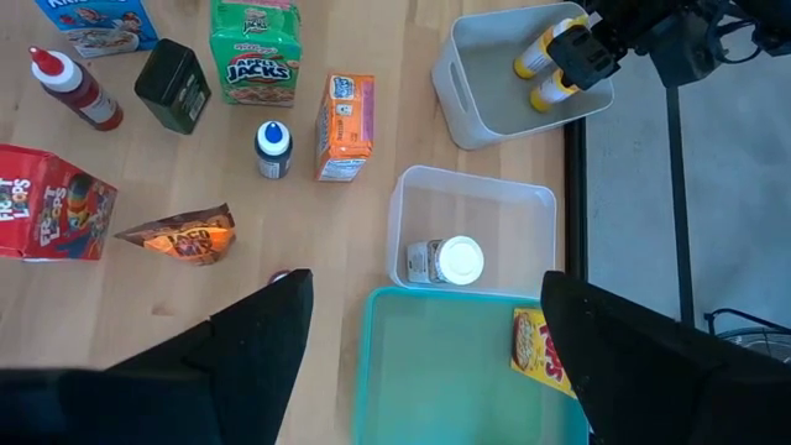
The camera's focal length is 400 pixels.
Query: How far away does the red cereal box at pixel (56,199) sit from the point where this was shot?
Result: roughly 30 cm
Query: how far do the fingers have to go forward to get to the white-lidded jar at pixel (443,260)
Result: roughly 23 cm
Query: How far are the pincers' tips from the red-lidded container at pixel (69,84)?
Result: roughly 36 cm
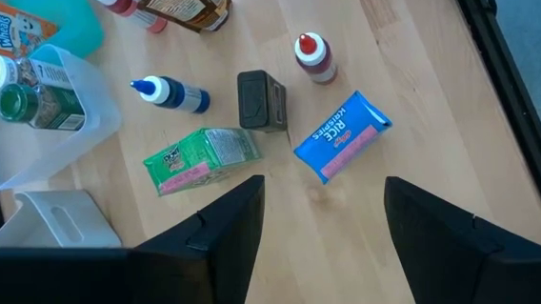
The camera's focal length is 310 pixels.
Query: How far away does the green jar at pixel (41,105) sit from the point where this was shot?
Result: roughly 35 cm
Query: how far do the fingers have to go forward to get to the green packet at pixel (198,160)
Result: roughly 15 cm
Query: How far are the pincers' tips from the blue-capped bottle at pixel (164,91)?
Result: roughly 27 cm
